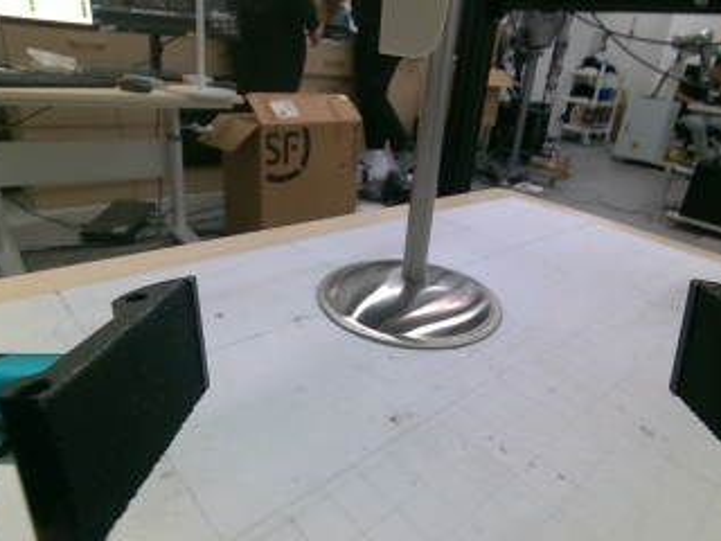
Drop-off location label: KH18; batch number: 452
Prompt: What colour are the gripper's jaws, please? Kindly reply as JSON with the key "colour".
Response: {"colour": "black"}

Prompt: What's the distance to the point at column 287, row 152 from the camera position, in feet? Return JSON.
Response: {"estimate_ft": 6.3}

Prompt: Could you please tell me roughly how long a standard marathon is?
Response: About 42.2 kilometres

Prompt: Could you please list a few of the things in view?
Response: Metal stand, cardboard box, tables, people, gripper jaws

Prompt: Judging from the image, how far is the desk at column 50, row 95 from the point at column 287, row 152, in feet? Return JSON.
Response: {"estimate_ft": 2.6}

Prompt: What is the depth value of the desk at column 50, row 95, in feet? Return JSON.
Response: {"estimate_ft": 4.3}

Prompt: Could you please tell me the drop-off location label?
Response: The drop-off location label is KH18.

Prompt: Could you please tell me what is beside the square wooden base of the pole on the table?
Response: The pole's base is actually round and made of shiny metal, not square and wooden.

